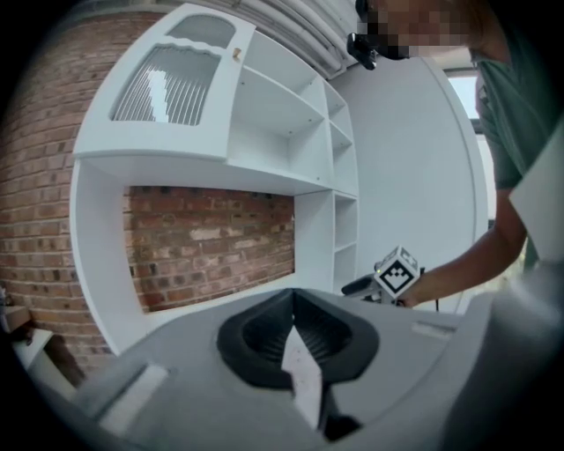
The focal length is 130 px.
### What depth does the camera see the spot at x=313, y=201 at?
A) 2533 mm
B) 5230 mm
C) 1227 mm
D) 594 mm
D)

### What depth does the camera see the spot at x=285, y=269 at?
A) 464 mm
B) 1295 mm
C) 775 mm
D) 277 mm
C)

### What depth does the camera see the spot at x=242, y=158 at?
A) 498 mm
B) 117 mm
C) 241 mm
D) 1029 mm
A)

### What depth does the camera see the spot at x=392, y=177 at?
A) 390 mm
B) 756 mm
B)

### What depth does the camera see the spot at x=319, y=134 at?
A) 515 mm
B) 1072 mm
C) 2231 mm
A)

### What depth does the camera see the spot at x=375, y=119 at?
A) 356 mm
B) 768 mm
B)

